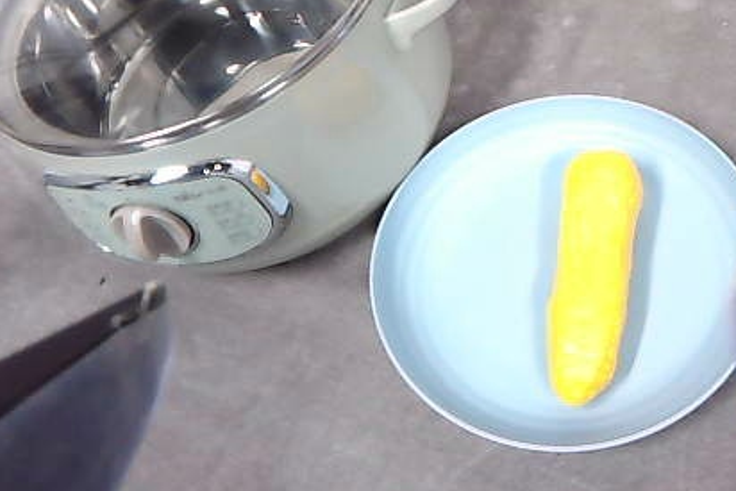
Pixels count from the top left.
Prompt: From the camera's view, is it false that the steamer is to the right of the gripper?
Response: yes

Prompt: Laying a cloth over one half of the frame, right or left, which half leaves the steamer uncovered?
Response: right

